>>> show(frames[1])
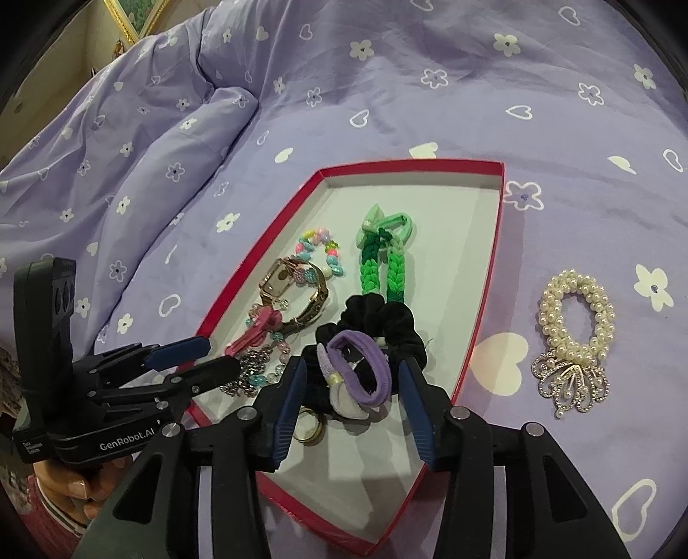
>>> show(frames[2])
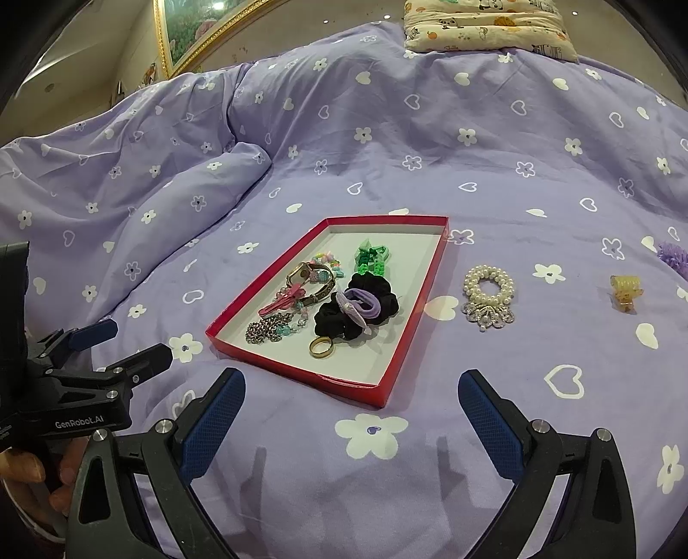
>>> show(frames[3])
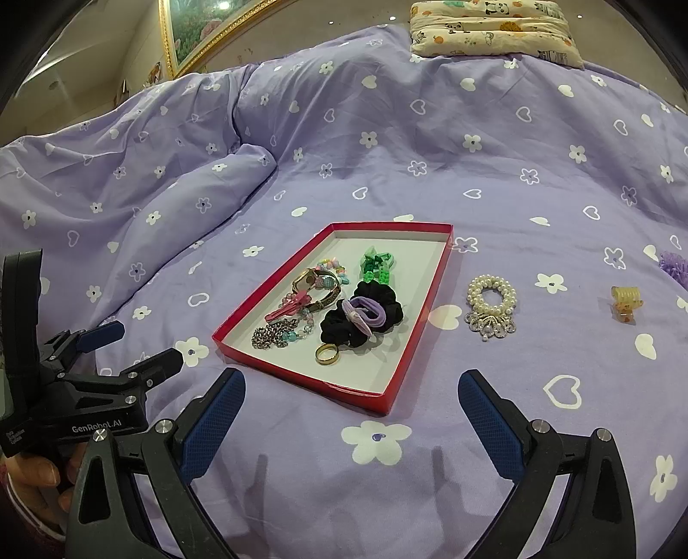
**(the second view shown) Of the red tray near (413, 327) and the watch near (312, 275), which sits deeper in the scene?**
the watch

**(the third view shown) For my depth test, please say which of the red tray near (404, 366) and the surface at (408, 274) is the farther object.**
the surface at (408, 274)

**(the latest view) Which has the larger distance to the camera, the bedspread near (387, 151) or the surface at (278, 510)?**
the bedspread near (387, 151)

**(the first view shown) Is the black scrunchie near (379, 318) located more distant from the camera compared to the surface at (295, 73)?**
no

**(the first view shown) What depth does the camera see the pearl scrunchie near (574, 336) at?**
11.1 centimetres

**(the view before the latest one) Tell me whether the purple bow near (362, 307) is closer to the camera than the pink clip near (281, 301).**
yes

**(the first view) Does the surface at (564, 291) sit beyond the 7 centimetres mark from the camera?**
yes

